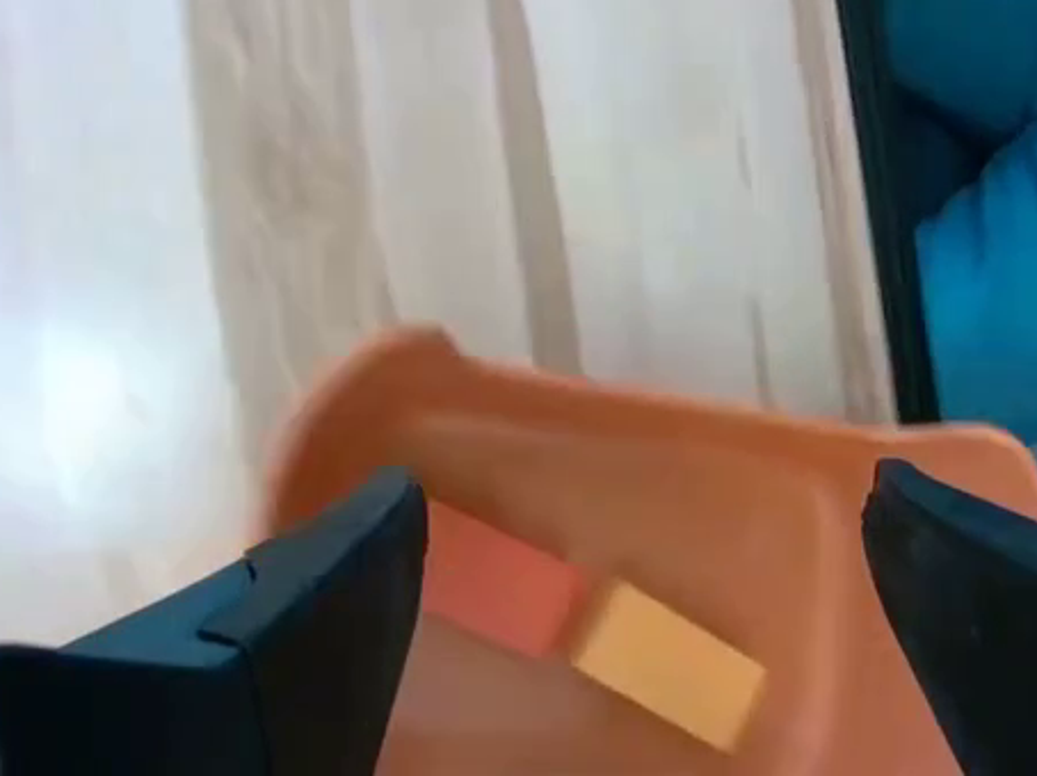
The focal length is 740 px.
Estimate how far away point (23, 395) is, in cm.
18.8
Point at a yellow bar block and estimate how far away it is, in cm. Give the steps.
Position in the image: (647, 653)
Edge pixels: (649, 708), (695, 626)
Apparent span = √((695 − 649)² + (708 − 626)²) = 94 px
Physical span ≈ 2.9 cm
Depth = focal length × physical span ÷ apparent span = 740 × 2.9 ÷ 94 = 22.8 cm
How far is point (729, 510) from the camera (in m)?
0.26
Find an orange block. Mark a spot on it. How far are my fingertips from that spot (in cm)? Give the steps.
Where the fingertips would meet: at (643, 501), depth ≈ 11.0 cm
Orange block: at (501, 585), depth ≈ 21.9 cm
Ahead = object depth − fingertip depth = 21.9 − 11.0 = 10.9 cm
Right of the fingertips ≈ -3.2 cm
Down from the fingertips ≈ 4.4 cm
Straight-line distance = √(ahead² + right² + down²) = √(10.9² + (-3.2)² + 4.4²) = 12.2 cm
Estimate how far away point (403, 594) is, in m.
0.09
